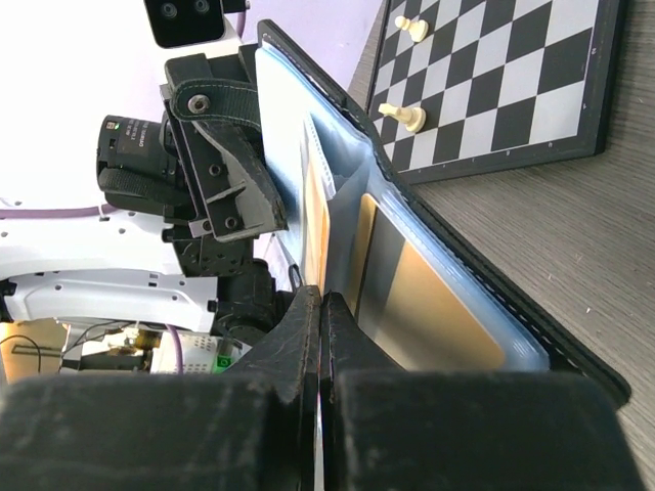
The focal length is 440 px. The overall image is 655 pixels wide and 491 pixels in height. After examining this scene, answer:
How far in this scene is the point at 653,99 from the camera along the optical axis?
9.86 inches

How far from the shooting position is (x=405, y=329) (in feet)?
0.392

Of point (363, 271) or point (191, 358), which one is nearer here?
point (363, 271)

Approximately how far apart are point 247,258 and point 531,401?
0.370 meters

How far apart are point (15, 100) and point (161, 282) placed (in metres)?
0.388

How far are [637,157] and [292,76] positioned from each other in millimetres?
220

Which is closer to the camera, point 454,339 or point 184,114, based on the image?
point 454,339

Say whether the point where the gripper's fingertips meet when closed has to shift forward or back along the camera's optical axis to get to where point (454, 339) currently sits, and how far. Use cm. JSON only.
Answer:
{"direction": "back", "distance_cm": 4.8}

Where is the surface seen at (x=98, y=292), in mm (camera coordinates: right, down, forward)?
(-227, 46, 439)

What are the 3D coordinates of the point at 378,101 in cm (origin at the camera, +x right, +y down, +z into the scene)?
(5.9, -16.8, 51.8)

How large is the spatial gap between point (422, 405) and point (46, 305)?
0.489 meters

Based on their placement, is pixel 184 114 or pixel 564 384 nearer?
pixel 564 384

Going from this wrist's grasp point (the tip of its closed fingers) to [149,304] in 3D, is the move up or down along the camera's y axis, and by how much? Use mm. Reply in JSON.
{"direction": "down", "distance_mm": 43}

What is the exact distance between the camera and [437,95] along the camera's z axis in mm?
412

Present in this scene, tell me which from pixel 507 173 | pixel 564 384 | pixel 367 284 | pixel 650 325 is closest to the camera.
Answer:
pixel 564 384

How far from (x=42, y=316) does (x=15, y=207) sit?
0.406 ft

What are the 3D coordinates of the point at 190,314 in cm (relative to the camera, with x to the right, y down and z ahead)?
(-14.4, 7.3, 46.6)

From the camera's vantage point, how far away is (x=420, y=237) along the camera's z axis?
0.106m

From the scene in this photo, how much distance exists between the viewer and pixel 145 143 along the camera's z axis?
30.7cm

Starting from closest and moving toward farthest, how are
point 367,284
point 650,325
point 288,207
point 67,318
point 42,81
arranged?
point 367,284 → point 288,207 → point 650,325 → point 67,318 → point 42,81

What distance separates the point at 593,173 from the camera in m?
0.275

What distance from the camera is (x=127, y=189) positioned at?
315 mm

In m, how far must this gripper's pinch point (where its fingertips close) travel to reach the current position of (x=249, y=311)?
0.341

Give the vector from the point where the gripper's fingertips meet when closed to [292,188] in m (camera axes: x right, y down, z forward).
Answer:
(-0.013, -0.041, 0.036)

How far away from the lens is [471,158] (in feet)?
1.152

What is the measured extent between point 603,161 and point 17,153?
73.7 centimetres

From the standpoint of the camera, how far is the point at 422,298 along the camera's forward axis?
0.110 metres
